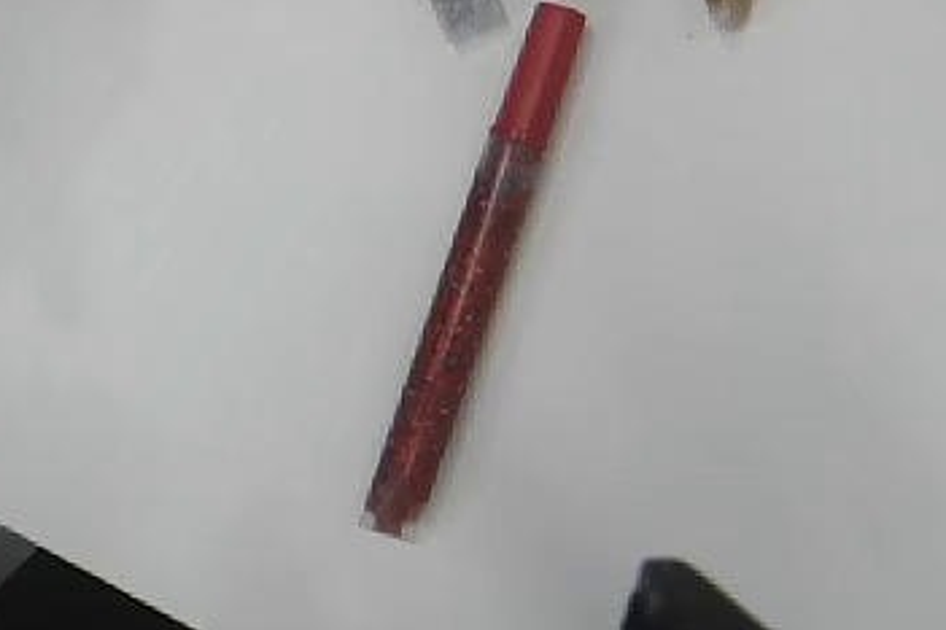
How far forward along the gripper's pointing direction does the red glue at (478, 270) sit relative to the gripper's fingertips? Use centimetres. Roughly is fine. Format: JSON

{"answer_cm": 18}

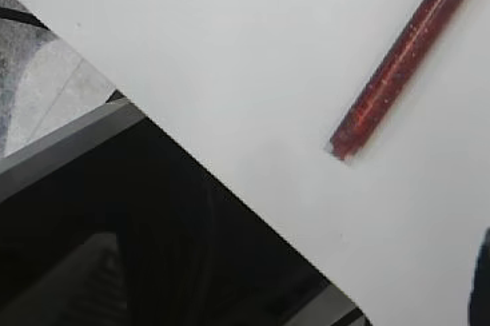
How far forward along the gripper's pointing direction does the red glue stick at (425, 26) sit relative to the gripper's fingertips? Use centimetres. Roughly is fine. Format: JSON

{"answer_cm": 17}

